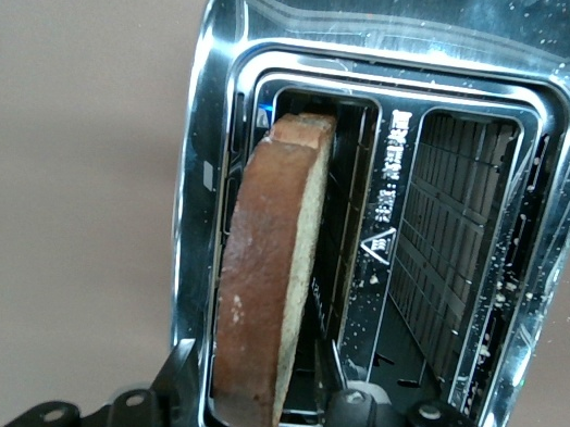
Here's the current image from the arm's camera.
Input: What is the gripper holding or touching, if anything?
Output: Apparently a slice of bread
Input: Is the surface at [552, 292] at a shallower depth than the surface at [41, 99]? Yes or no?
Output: Yes
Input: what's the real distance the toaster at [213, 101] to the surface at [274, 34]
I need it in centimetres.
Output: Around 3.0 centimetres
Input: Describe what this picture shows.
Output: A thick slice of bread sits in the left slot of a shiny two-slot toaster, with dark gripper parts at the bottom edge and a plain brownish surface behind.
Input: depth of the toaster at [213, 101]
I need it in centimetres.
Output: Around 14.4 centimetres
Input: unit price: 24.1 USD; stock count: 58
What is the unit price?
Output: 24.1 USD
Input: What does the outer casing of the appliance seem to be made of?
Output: It seems to be made of shiny metal.
